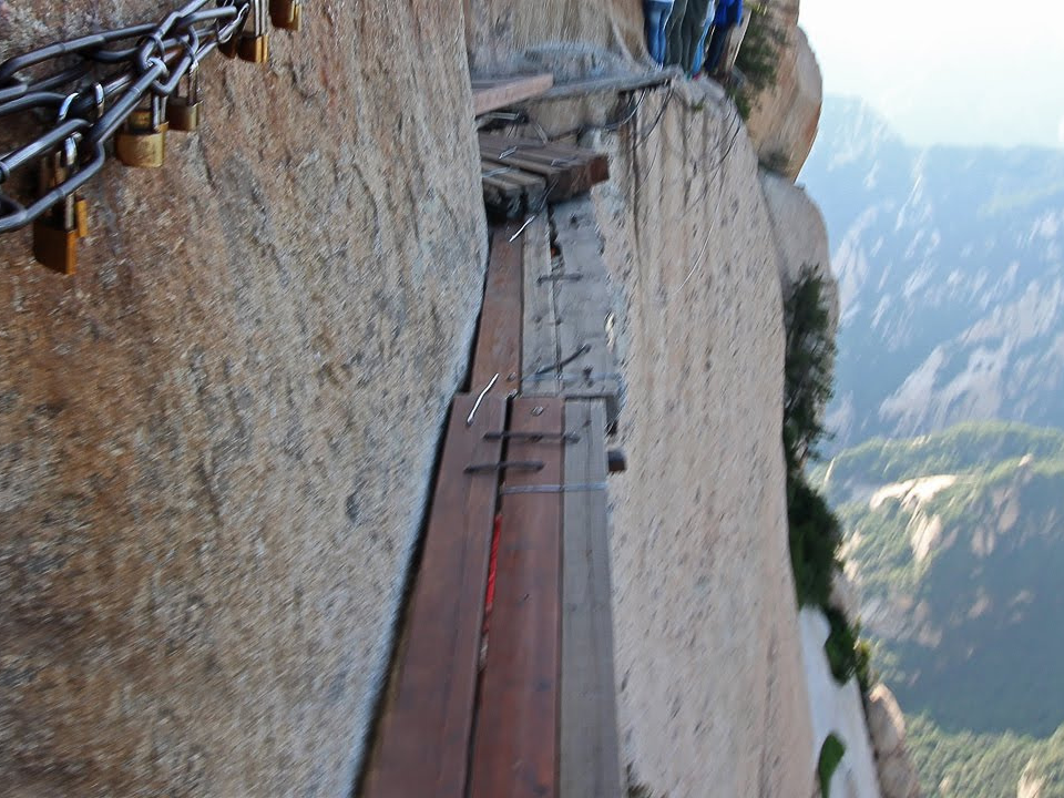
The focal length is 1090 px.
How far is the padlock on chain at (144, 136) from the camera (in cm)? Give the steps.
Edge pixels: (150, 96), (150, 168)
Physical span ≈ 8.7 cm
Span in the image = 168 − 96 = 72 px
Depth = focal length × physical span / span in the image = 1090 × 8.7 / 72 = 131.7 cm
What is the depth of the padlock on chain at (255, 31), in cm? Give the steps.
Edge pixels: (253, 0), (253, 63)
Physical span ≈ 9.9 cm
Span in the image = 63 − 0 = 63 px
Depth = focal length × physical span / span in the image = 1090 × 9.9 / 63 = 171.3 cm
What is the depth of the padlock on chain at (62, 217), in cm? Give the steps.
Edge pixels: (70, 139), (57, 273)
Physical span ≈ 14.6 cm
Span in the image = √((70 − 57)² + (273 − 139)²) = 135 px
Depth = focal length × physical span / span in the image = 1090 × 14.6 / 135 = 117.9 cm
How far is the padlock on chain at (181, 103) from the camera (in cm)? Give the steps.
Edge pixels: (193, 66), (188, 132)
Physical span ≈ 8.8 cm
Span in the image = √((193 − 188)² + (132 − 66)²) = 66 px
Depth = focal length × physical span / span in the image = 1090 × 8.8 / 66 = 145.3 cm
